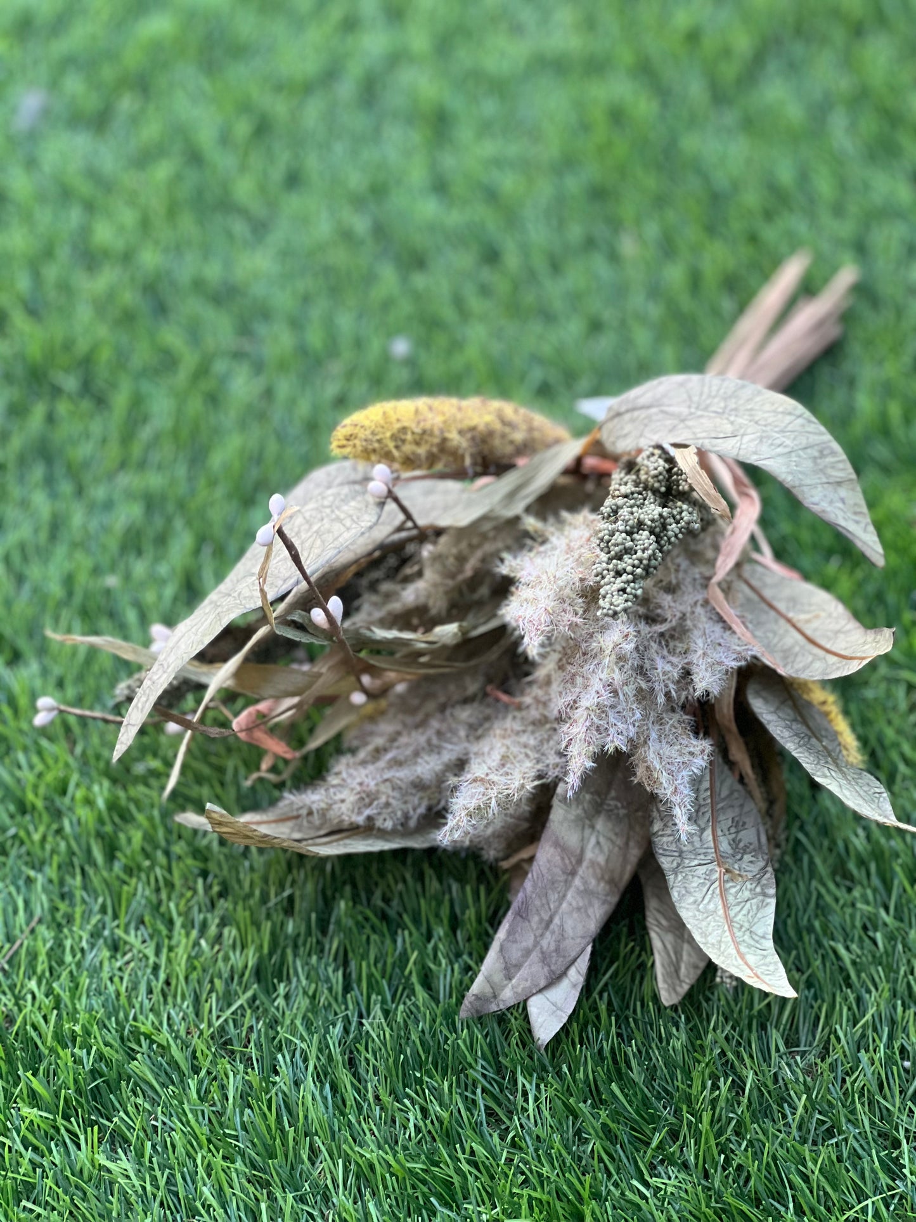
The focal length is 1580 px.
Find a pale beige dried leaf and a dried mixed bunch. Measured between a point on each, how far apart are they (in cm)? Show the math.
Pale beige dried leaf: pixel (239, 590), depth ≈ 56.6 cm
Dried mixed bunch: pixel (549, 657), depth ≈ 59.0 cm
Difference in the image plane ≈ 11.5 cm
Depth difference = 59.0 − 56.6 = 2.4 cm
Total distance = √(difference in the image plane² + depth difference²) = √(11.5² + 2.4²) = 11.7 cm
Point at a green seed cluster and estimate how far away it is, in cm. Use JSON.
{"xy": [641, 526], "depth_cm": 55.7}
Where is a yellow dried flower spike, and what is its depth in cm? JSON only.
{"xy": [444, 433], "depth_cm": 61.4}
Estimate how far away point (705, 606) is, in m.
0.58
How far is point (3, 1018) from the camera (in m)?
0.59
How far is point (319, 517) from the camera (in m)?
0.58
